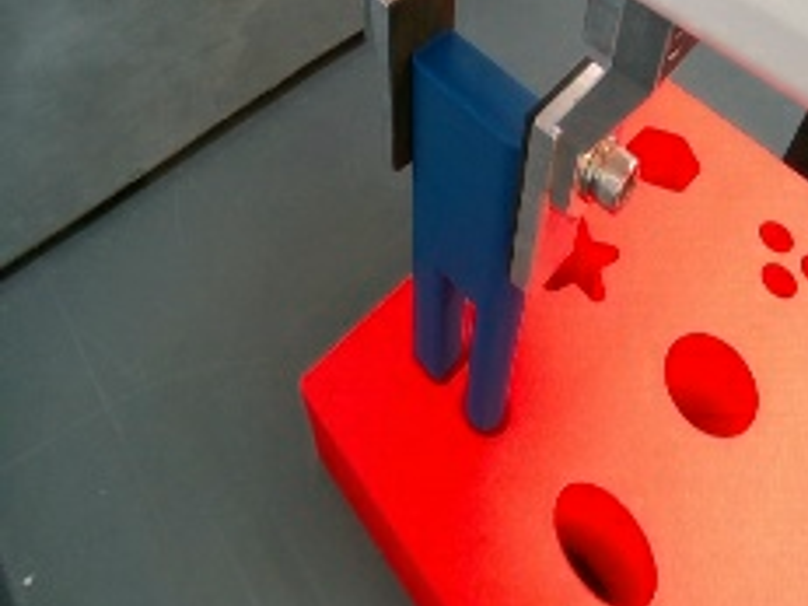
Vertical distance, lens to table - 9 inches
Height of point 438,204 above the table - 5 inches
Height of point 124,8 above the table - 2 inches
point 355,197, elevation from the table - 0 inches
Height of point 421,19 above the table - 6 inches
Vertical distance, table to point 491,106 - 6 inches
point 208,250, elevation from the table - 0 inches
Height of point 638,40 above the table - 7 inches
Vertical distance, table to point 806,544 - 2 inches
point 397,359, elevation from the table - 2 inches
